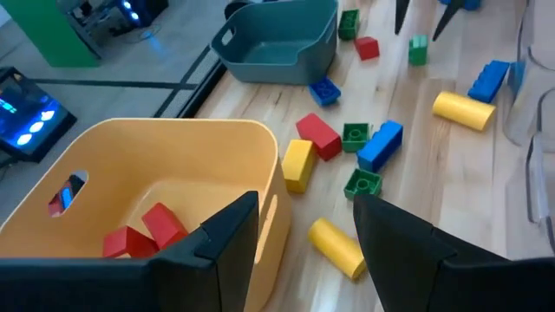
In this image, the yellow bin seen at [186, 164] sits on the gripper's left.
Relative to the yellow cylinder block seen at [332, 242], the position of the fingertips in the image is higher.
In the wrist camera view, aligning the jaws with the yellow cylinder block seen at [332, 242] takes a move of 0.04 meters to the right and 0.12 meters down.
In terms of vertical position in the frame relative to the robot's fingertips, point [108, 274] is further down.
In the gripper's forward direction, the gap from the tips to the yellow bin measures 0.25 meters.
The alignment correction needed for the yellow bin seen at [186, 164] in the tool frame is 0.14 meters to the left and 0.08 meters down.
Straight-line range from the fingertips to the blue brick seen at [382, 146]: 0.24 meters.
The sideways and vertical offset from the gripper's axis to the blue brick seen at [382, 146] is 0.11 meters to the right and 0.04 meters down.
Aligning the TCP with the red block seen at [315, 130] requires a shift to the right.
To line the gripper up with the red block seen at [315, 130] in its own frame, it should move 0.04 meters to the right and 0.04 meters down.
